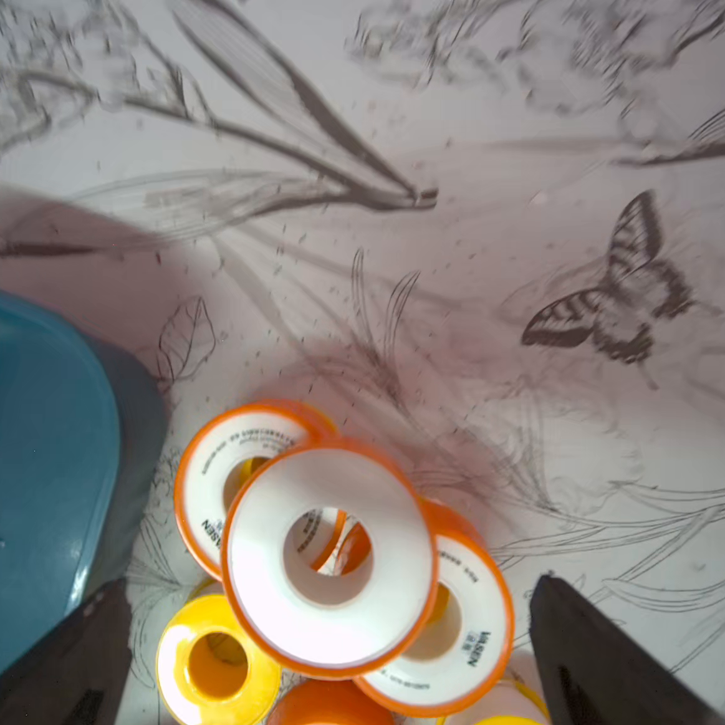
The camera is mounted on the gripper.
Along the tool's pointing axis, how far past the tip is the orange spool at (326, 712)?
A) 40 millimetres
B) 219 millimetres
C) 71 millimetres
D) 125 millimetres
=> A
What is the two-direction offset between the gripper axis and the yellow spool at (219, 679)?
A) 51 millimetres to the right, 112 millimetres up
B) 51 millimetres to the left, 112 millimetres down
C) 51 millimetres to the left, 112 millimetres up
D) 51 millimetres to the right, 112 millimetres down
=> B
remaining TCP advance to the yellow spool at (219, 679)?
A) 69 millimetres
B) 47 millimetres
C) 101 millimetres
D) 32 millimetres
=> B
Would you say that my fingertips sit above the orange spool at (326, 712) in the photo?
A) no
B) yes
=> B
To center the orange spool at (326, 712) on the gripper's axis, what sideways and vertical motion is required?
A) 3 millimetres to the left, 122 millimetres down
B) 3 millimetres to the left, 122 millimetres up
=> A
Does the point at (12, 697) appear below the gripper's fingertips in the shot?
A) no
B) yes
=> B
